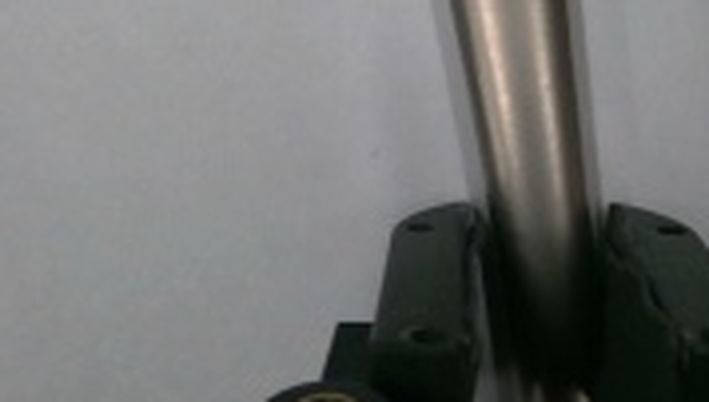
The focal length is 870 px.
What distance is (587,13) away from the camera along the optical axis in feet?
0.29

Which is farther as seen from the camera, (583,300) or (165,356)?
(165,356)

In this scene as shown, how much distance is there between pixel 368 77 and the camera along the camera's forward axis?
0.10 m

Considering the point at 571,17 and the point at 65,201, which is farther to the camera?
the point at 65,201

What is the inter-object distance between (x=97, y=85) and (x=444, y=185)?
0.04 meters

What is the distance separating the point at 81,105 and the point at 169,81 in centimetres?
1.1

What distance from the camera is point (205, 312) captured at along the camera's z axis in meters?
0.11

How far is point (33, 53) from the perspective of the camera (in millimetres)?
102

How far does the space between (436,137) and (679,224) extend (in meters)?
0.03

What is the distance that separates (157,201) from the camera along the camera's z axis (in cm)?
10.4

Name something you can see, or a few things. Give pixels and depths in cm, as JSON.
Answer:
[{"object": "metal utensil", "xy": [511, 49], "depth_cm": 8.0}]

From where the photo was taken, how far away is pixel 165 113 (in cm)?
10.2

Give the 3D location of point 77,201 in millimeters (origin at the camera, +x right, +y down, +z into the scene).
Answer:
(-32, 0, 105)

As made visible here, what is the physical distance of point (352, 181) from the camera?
0.333ft

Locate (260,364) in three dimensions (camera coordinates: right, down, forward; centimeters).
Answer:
(-1.1, 2.0, 10.7)

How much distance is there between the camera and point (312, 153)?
10.1 cm
